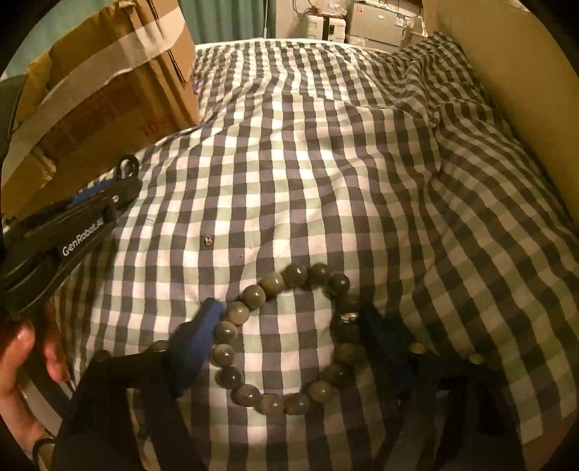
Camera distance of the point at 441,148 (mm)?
141 mm

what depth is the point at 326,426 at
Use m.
0.079 m

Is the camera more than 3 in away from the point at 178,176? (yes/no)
yes

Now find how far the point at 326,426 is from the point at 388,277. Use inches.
3.4 in

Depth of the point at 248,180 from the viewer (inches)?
6.0 in

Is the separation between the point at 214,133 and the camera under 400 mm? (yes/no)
yes

